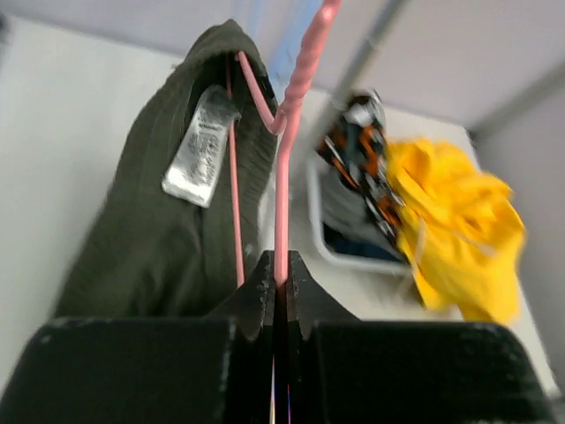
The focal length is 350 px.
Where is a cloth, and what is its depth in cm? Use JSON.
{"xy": [457, 214], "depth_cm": 57.7}
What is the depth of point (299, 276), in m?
0.108
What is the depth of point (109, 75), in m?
0.617
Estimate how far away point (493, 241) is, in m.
0.550
